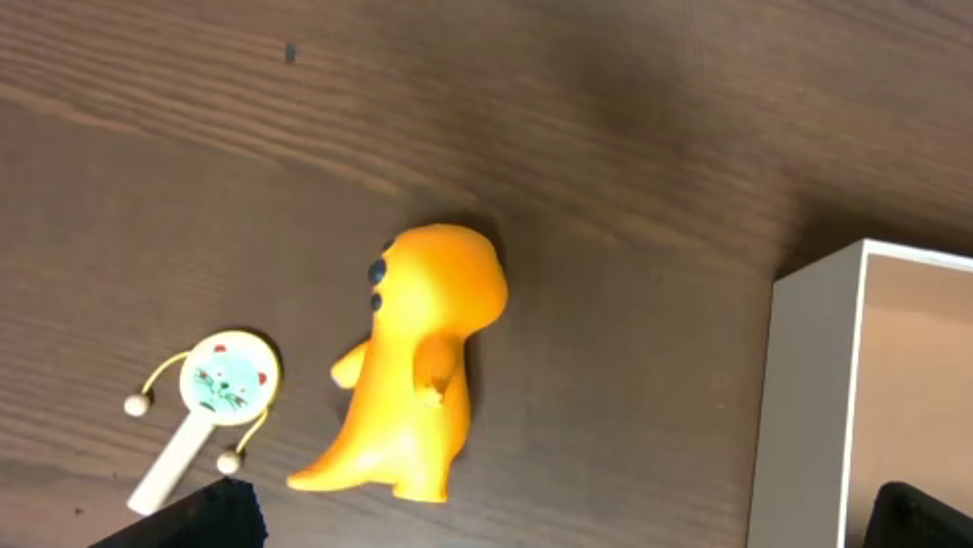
Operator: If a visual-servo error is the small white rattle toy at (230, 368)'s pixel position minus the orange toy at (438, 299)'s, does the x part of that error point right or left?
Robot: left
Operator: Passing an item from the spot of the orange toy at (438, 299) to the spot of the small white rattle toy at (230, 368), which image direction does it move: left or right?
Robot: left
